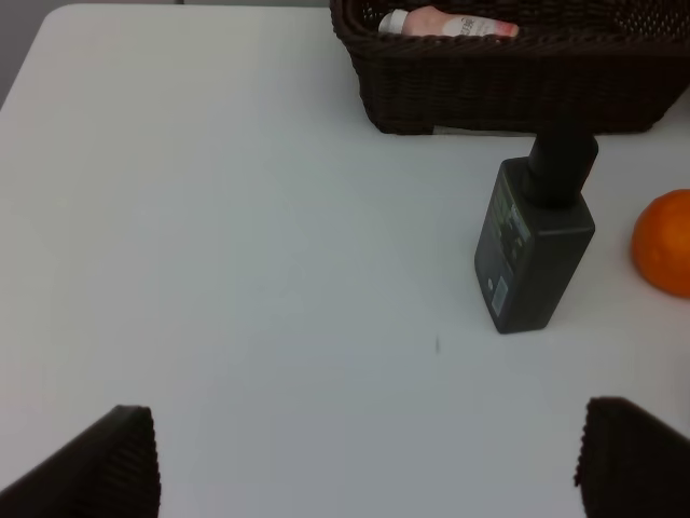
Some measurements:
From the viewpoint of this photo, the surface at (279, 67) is 62.3 cm away.
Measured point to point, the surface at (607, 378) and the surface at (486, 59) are 23.1 cm apart.
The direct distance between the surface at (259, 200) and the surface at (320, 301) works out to 10.9 cm.
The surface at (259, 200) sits 51.1 cm from the camera.
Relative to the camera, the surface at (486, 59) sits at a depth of 46.8 cm.
